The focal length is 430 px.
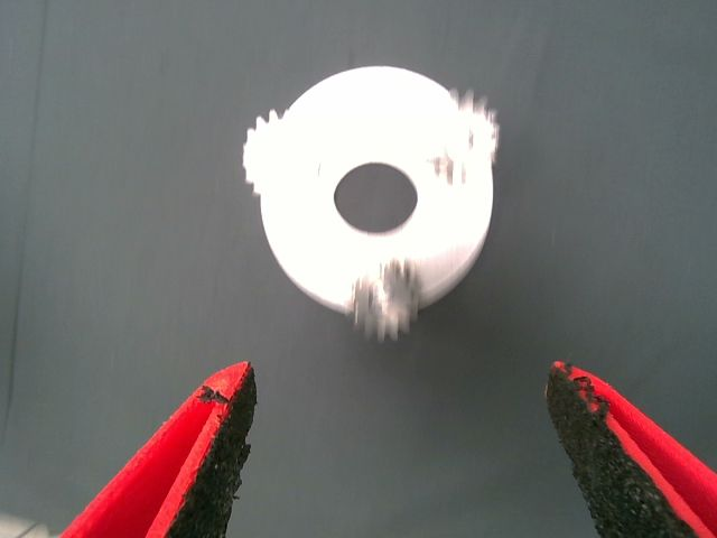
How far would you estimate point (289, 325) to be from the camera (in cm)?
28.0

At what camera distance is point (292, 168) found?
0.25 metres

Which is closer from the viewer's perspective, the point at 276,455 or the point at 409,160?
the point at 409,160

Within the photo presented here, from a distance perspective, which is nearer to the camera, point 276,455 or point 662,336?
point 662,336

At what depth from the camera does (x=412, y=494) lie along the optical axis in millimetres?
298

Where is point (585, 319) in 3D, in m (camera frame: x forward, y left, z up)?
(0.271, -0.139, -0.036)

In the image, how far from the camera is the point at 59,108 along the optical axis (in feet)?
0.88

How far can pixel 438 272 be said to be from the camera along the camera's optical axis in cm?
26.2

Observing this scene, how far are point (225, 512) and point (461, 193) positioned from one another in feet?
0.70

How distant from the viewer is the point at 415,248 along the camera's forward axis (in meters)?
0.26

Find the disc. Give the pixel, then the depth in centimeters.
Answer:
(448, 241), 25.8 centimeters

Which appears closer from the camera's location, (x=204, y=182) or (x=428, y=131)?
(x=428, y=131)

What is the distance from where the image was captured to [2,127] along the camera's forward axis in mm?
272

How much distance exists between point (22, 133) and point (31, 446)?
0.717 ft

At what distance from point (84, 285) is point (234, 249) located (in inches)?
4.27

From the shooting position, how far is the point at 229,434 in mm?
75

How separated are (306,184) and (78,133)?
0.15 metres

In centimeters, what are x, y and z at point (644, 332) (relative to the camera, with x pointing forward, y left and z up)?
(27.0, -17.7, -4.4)
